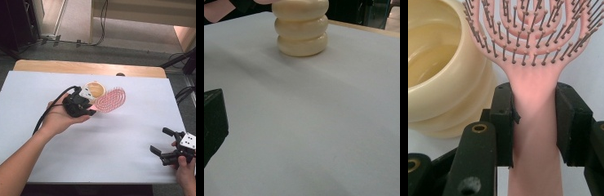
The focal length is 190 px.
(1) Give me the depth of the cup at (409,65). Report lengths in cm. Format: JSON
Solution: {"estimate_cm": 18.3}
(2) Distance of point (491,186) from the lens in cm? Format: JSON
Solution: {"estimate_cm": 4.9}
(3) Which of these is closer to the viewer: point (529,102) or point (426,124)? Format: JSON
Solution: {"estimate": "point (529,102)"}
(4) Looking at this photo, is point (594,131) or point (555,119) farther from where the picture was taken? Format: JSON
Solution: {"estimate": "point (555,119)"}
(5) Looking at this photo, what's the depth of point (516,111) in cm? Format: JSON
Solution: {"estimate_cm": 9.2}
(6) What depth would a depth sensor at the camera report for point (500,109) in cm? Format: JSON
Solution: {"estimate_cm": 7.8}
